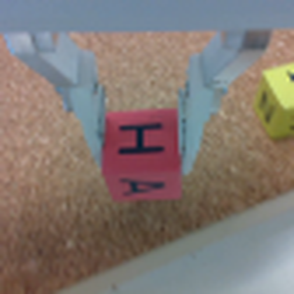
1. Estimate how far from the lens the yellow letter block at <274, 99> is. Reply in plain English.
The yellow letter block at <274, 99> sits about 23.7 cm away.
